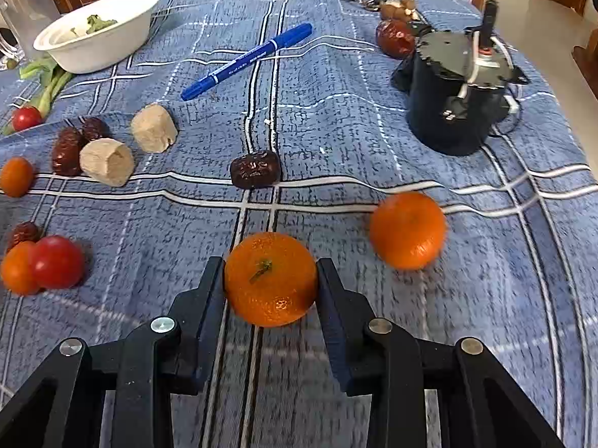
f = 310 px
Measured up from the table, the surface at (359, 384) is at 0.053m.
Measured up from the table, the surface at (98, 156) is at 0.021m.
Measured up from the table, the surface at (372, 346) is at 0.049m.
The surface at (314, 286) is 0.026m above the table.
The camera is 0.132m above the table.
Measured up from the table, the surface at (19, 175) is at 0.018m.
